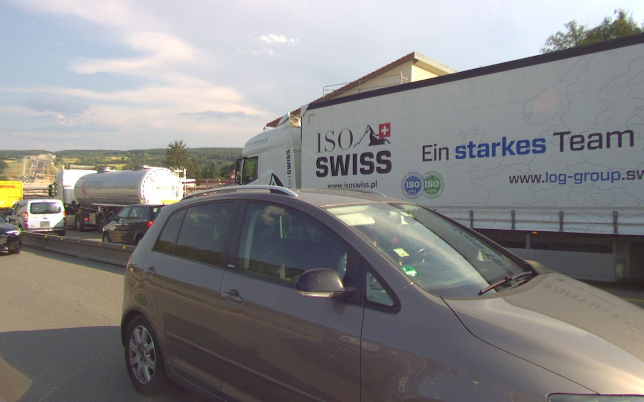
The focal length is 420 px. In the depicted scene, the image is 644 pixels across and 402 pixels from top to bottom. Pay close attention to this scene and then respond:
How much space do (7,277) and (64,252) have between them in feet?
13.2

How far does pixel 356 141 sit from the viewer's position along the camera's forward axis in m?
10.1

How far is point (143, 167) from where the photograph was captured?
20690 millimetres

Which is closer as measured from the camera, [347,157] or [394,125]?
[394,125]

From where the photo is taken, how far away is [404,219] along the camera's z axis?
3.28 meters

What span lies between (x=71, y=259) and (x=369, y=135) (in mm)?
8864

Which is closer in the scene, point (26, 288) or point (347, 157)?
point (26, 288)

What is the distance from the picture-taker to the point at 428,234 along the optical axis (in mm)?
3215

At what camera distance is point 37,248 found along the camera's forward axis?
14550 millimetres

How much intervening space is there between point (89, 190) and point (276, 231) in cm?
2307

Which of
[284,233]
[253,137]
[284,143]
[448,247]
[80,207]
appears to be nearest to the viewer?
[448,247]

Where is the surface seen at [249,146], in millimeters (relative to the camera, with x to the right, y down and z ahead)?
(-2224, -1628, 12922)

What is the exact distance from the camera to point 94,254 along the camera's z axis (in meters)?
11.3

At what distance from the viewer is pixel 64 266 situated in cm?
1049

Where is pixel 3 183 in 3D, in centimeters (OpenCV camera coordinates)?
(-3271, -173, 4343)

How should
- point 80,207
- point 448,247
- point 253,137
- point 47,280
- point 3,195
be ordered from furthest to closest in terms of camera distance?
point 3,195 → point 80,207 → point 253,137 → point 47,280 → point 448,247

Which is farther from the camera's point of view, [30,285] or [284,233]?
[30,285]

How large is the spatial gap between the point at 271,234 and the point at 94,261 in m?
9.58

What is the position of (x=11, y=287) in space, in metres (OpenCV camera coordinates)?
(-5.66, 1.54, 7.71)

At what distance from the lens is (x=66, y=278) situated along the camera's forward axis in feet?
28.0

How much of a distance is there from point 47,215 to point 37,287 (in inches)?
538

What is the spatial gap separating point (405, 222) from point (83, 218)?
24.4 metres

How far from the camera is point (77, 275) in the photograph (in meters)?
9.14
